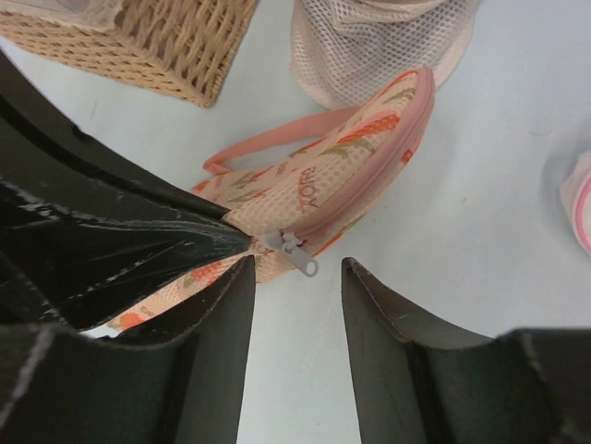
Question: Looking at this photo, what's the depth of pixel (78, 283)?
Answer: Estimated at 129 mm.

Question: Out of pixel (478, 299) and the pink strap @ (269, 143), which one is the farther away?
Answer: My answer is the pink strap @ (269, 143).

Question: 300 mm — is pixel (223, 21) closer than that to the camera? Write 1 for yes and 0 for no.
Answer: 0

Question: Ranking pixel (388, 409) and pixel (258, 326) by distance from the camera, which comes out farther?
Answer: Pixel (258, 326) is more distant.

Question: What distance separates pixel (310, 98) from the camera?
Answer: 355 mm from the camera.

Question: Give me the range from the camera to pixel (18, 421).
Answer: 30 mm or so.

